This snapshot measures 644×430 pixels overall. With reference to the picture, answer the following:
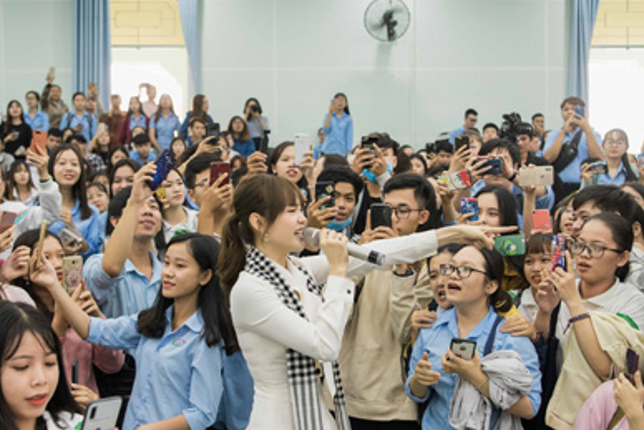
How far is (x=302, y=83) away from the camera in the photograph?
1253 centimetres

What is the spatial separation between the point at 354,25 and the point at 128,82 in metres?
3.61

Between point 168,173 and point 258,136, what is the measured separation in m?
7.24

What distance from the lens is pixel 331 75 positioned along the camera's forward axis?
41.1 feet

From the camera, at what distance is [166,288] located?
259 centimetres

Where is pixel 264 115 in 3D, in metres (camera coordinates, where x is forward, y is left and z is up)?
(12.51, 0.88, 1.52)

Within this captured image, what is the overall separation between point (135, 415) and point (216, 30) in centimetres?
1057

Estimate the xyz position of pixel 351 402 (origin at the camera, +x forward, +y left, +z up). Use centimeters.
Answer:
(287, -10, -67)

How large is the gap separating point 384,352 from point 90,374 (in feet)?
3.59

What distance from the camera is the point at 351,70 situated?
12548mm

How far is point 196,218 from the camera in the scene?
3.97 meters

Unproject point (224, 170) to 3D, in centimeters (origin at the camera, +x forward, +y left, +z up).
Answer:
(344, 41, 19)

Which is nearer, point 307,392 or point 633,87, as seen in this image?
point 307,392

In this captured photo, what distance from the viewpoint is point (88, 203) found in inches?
182

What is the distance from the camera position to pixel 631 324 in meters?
2.62

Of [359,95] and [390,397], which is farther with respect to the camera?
[359,95]

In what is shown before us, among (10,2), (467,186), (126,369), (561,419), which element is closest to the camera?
(561,419)

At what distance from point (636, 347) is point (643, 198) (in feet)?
3.68

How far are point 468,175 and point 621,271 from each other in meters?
1.26

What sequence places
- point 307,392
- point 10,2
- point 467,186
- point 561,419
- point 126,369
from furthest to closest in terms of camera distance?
point 10,2
point 467,186
point 126,369
point 561,419
point 307,392

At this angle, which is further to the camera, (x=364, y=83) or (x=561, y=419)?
(x=364, y=83)

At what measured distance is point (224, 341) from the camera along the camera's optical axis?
2639 millimetres

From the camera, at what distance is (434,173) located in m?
5.71
